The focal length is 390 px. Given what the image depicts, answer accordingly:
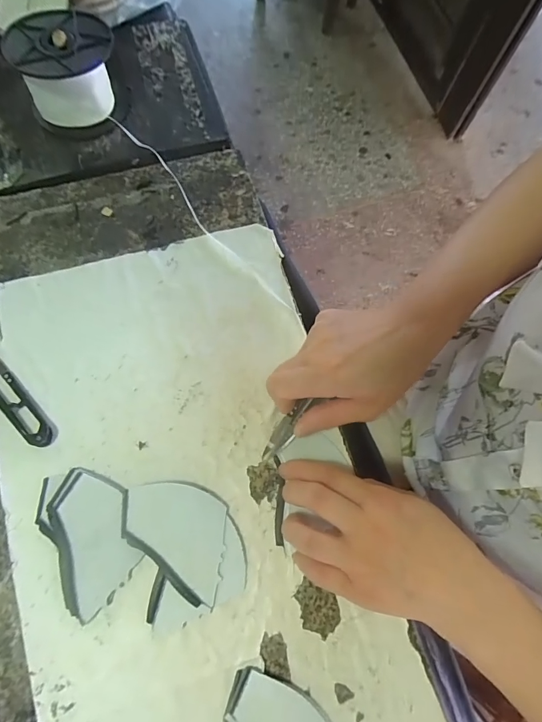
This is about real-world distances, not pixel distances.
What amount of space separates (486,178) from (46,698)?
1744 millimetres

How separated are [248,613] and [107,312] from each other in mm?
261

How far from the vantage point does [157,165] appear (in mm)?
393

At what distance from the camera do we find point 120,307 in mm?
337

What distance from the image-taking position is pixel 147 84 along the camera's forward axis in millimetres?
446

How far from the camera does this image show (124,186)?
15.22 inches

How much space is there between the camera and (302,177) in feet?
4.670

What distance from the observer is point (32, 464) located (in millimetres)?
289

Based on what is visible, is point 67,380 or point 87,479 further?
point 67,380

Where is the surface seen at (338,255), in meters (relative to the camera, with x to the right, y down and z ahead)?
(0.214, -0.333, 1.297)

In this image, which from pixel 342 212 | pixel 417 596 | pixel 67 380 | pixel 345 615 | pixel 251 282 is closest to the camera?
pixel 417 596

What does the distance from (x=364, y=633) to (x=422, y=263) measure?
1219 millimetres

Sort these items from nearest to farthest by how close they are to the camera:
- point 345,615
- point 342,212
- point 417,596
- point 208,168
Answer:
1. point 417,596
2. point 345,615
3. point 208,168
4. point 342,212

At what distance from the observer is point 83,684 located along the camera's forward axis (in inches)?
9.56

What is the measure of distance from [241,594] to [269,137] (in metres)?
1.577

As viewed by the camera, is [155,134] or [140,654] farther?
[155,134]

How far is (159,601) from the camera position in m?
0.259

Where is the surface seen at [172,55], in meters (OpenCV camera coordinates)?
(-0.111, -0.340, 0.463)

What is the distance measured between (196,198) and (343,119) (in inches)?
57.17

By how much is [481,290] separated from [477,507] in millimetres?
163

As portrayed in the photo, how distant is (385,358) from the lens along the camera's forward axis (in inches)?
10.64

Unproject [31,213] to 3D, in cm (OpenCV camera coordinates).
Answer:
(-22.2, -13.6, 36.7)

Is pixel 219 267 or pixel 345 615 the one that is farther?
pixel 219 267
